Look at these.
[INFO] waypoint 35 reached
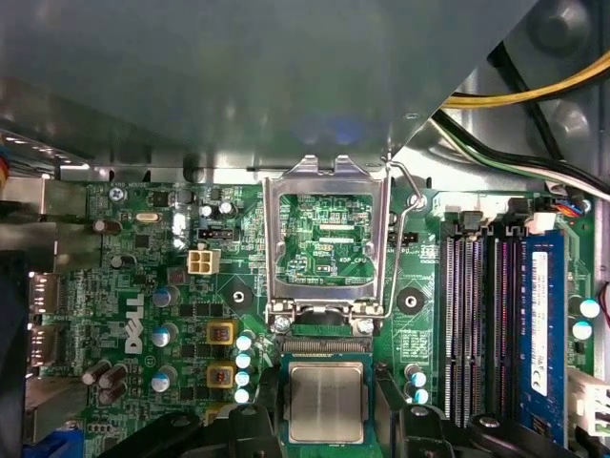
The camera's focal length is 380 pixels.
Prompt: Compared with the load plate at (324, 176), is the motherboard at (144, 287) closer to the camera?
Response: No.

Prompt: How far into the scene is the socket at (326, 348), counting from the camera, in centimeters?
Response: Approx. 15.6 cm.

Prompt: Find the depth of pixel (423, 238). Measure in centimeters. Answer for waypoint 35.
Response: Approx. 16.5 cm.

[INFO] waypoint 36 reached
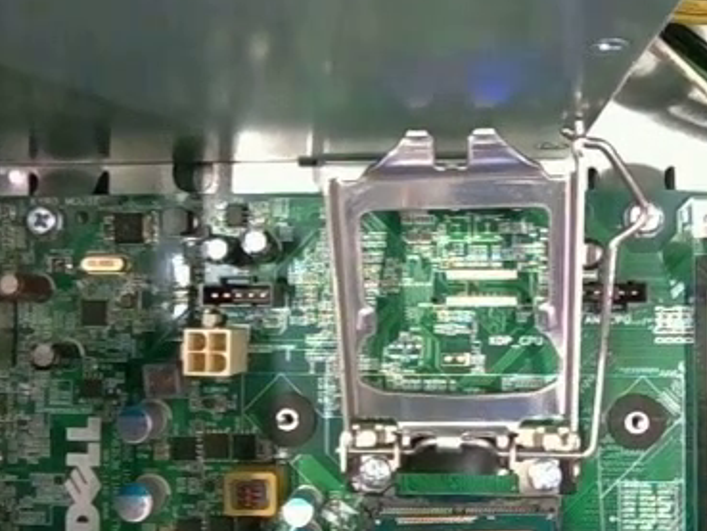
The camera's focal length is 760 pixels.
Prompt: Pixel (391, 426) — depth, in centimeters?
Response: Approx. 15.7 cm.

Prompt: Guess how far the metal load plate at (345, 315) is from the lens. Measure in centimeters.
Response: Approx. 15.0 cm.

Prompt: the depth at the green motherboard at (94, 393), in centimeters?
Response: Approx. 17.3 cm.

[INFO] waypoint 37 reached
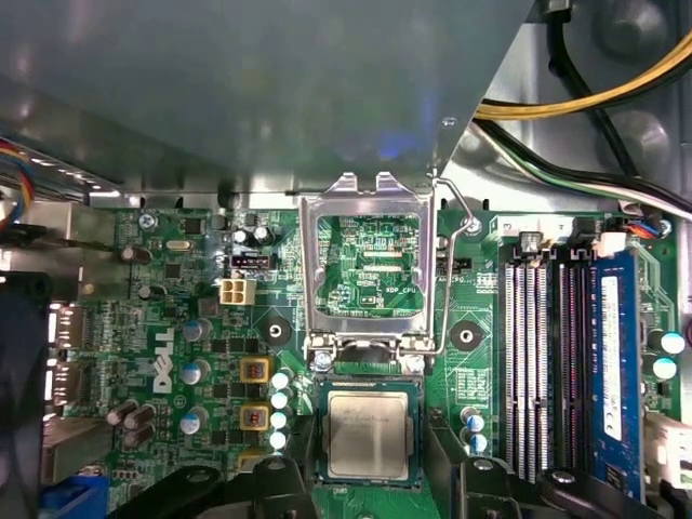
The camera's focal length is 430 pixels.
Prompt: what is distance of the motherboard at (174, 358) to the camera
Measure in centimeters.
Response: Approx. 17.4 cm.

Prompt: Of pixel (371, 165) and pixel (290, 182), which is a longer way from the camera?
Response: Pixel (290, 182).

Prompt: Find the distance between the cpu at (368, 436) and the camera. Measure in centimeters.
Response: Approx. 15.9 cm.

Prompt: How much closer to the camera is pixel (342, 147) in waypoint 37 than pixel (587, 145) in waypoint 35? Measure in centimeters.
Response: 4.9 cm.

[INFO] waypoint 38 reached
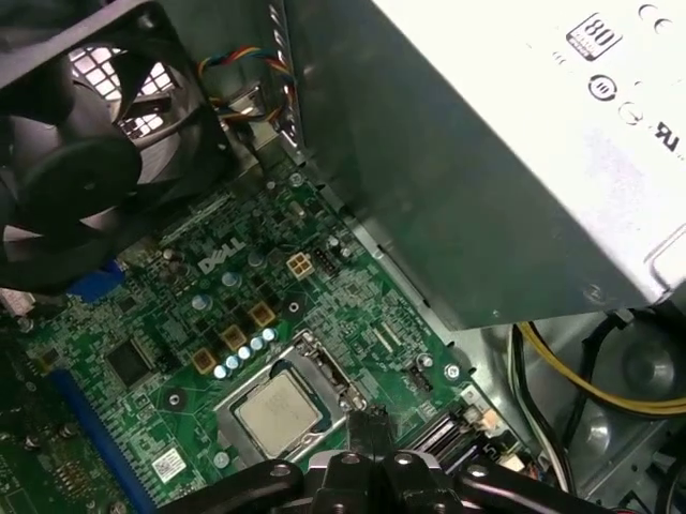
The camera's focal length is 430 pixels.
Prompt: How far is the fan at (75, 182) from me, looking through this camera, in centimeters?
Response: Approx. 12.8 cm.

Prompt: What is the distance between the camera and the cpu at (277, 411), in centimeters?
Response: Approx. 20.5 cm.

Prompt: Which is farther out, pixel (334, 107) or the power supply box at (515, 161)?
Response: Pixel (334, 107).

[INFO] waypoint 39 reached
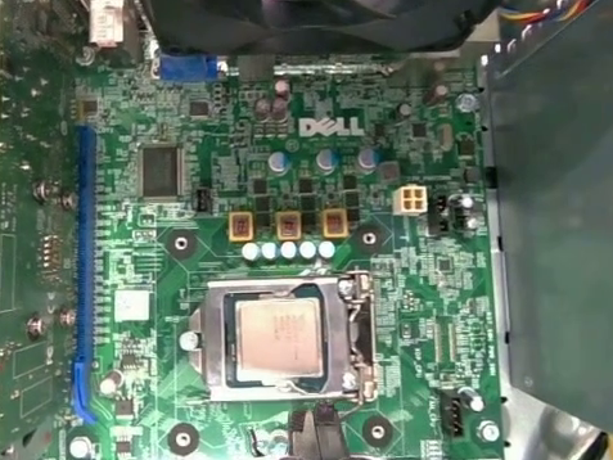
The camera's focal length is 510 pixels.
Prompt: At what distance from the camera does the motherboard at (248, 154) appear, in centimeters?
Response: Approx. 20.3 cm.

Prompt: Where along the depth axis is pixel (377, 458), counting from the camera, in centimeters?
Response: Approx. 19.9 cm.

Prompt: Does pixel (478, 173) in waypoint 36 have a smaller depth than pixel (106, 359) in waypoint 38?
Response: Yes.

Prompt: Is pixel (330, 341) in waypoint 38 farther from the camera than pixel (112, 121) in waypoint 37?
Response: Yes.

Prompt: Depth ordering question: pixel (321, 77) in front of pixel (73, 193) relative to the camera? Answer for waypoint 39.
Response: No.

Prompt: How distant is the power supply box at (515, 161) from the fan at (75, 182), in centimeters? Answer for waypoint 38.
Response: Approx. 12.5 cm.

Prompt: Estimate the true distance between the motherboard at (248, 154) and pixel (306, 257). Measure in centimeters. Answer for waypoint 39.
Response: Approx. 4.8 cm.

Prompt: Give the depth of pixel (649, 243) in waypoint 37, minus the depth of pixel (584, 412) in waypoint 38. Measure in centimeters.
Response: -6.0 cm.

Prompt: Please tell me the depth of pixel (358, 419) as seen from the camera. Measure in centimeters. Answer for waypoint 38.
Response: Approx. 13.8 cm.

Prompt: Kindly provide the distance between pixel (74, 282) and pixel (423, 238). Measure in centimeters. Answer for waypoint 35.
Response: Approx. 15.6 cm.

